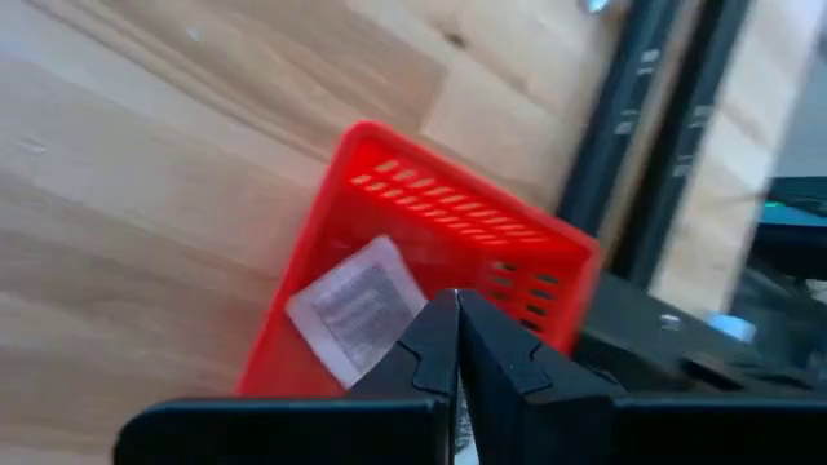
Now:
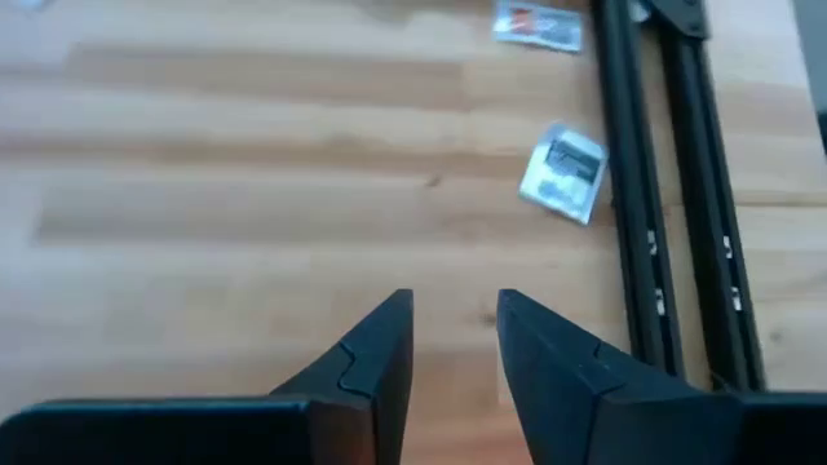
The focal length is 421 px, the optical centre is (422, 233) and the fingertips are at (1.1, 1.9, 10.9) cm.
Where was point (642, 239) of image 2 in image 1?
[636, 56]
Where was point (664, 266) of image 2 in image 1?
[649, 89]
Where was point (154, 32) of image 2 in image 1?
out of view
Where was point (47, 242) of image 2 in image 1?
out of view
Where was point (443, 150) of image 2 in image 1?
out of view
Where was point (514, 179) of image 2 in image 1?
out of view
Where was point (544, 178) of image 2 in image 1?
out of view
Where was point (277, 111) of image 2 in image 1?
out of view
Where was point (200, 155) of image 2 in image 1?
out of view
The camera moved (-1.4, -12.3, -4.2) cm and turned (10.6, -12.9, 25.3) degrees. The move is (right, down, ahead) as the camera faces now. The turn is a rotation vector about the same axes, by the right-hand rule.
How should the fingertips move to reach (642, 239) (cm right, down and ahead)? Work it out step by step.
Match in image 1: (636, 56)
Lens distortion: small
Corrected for the turn = (636, 56) rotated by (-10.6, 12.9, -25.3) degrees = (655, 28)
Parallax in y = 28 - 239 = -211 px
Pixels from centre = 28 - 233 = -205 px
Depth = (focal length · move down - pixels from centre · move ahead) / parallax = (421 · (-12.3) - (-205) · (-4.2)) / (-211) = (-5178.3 - 861) / (-211) = -6039.3 / (-211) = 28.6 cm
Right of the camera ≈ 15.1 cm
Down from the camera ≈ 0.4 cm
Offset = (right, down, depth) - fingertips = (15.1, 0.4, 28.6) - (1.1, 1.9, 10.9) = (14.0, -1.5, 17.7) cm
Between the fingers? no
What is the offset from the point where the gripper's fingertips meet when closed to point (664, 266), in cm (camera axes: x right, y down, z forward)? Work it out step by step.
Match in image 1: (649, 89)
Lens distortion: small
Corrected for the turn = (649, 89) rotated by (-10.6, 12.9, -25.3) degrees = (687, 48)
Parallax in y = 48 - 266 = -218 px
Pixels from centre = 48 - 233 = -185 px
Depth = (focal length · move down - pixels from centre · move ahead) / parallax = (421 · (-12.3) - (-185) · (-4.2)) / (-218) = (-5178.3 - 777) / (-218) = -5955.3 / (-218) = 27.3 cm
Right of the camera ≈ 15.9 cm
Down from the camera ≈ 2.2 cm
Offset = (right, down, depth) - fingertips = (15.9, 2.2, 27.3) - (1.1, 1.9, 10.9) = (14.8, 0.3, 16.4) cm
Between the fingers? no
